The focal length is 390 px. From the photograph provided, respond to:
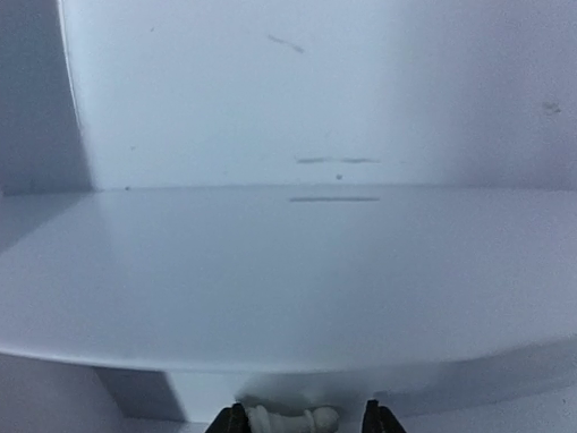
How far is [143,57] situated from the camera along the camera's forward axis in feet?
0.153

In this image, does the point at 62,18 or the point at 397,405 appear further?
the point at 397,405

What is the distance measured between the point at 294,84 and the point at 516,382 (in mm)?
105

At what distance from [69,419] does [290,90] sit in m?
0.085

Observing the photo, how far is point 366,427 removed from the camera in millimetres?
86

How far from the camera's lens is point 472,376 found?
0.090 m

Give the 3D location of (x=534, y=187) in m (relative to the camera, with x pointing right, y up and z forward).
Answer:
(0.044, 0.005, 0.059)

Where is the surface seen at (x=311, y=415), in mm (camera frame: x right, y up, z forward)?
(5, -50, 88)

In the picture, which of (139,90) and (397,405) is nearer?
(139,90)

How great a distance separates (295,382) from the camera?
0.276ft

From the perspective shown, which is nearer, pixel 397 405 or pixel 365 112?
pixel 365 112

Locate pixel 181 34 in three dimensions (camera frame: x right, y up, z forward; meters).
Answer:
(-0.014, 0.024, 0.045)

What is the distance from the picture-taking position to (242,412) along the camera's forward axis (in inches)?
3.49

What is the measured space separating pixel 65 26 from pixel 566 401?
0.163 metres

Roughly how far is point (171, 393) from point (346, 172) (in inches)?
2.83

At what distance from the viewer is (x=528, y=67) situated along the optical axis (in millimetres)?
47

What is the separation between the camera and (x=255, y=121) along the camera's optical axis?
5.3cm

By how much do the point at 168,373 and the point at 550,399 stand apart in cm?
12.0

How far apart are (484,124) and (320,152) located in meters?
0.026

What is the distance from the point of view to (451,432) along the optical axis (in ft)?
0.311

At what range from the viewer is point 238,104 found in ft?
0.168
